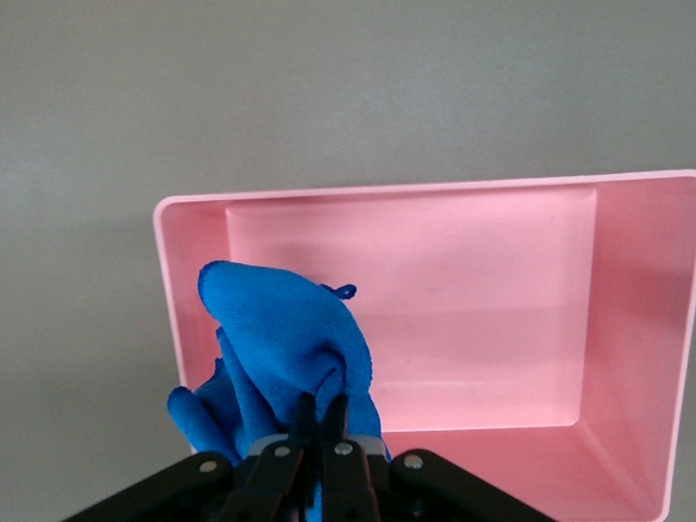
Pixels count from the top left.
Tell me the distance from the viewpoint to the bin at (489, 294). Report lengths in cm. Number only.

35.5

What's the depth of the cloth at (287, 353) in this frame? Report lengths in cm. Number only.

14.9

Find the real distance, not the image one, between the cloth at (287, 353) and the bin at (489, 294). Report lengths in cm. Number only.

24.9

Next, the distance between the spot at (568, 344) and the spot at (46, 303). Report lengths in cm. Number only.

46.1

